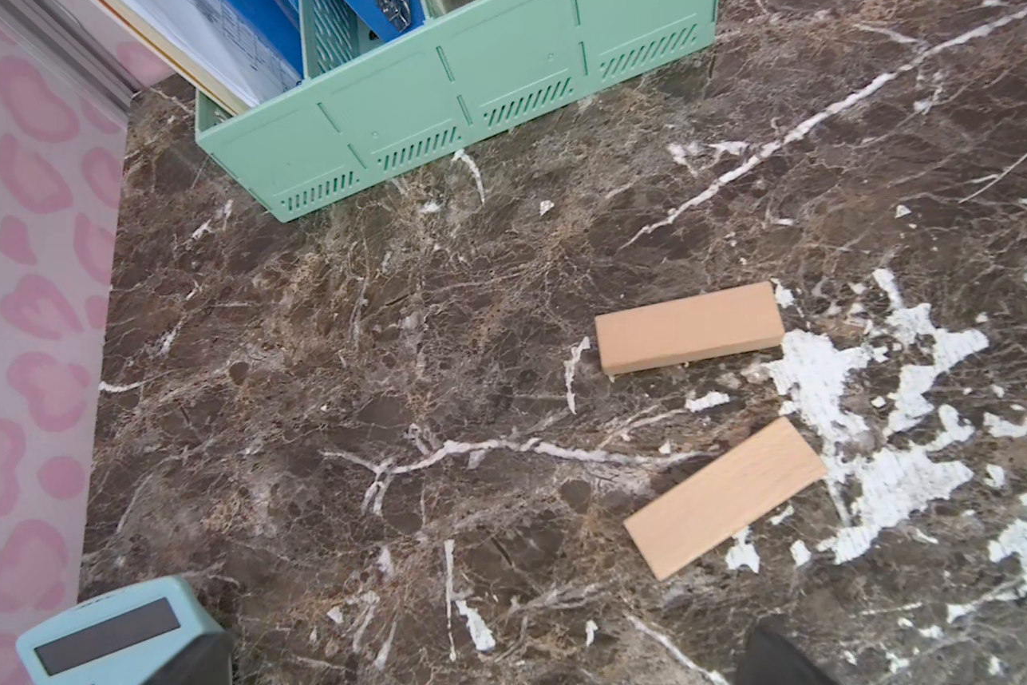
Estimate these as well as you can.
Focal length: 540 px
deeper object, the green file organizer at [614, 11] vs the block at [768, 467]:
green file organizer
